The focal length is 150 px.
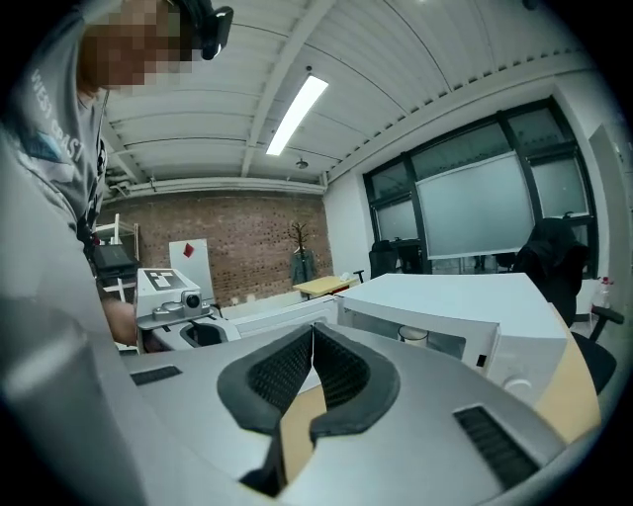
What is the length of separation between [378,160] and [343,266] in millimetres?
2352

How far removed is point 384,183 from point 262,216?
8.457ft

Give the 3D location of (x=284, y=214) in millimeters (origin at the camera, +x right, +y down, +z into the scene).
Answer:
(-639, -821, 3202)

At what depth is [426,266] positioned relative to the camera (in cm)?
216.9

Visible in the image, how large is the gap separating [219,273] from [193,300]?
2.81 m

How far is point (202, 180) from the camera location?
203.6 cm

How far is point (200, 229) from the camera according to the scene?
7.656 feet

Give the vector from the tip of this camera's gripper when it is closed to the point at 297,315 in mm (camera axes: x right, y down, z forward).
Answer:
(-32, 99, 235)

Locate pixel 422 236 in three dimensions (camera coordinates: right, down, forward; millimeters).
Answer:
(1807, -257, 2147)

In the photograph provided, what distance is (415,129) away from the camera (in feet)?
5.21

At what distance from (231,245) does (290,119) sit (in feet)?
7.45

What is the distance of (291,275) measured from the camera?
10.373ft

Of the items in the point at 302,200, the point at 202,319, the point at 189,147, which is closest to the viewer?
the point at 202,319

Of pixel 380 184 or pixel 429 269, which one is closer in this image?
pixel 429 269

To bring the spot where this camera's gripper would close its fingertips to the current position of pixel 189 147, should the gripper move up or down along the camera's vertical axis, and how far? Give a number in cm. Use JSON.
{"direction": "up", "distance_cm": 163.9}

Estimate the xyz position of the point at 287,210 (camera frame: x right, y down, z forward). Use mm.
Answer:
(-581, -920, 3237)

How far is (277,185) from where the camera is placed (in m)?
2.80

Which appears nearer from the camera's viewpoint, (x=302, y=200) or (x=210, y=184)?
(x=210, y=184)

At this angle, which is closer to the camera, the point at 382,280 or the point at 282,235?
the point at 382,280

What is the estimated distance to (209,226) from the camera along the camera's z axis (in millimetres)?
2419

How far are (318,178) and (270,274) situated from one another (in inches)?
100.63

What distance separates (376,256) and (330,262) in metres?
1.42

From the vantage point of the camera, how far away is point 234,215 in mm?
2672

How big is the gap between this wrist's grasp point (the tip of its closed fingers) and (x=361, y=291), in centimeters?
33.3

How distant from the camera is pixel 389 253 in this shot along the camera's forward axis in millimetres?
2275

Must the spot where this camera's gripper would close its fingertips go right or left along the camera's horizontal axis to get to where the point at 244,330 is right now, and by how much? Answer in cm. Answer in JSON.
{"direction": "left", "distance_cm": 14.1}

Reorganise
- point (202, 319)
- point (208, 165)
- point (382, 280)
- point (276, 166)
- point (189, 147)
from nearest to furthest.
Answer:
point (202, 319)
point (382, 280)
point (189, 147)
point (208, 165)
point (276, 166)
